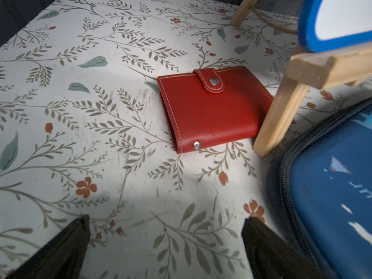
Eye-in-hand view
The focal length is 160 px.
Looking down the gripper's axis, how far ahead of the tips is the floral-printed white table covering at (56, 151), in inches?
1.8

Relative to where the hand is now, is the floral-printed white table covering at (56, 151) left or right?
left

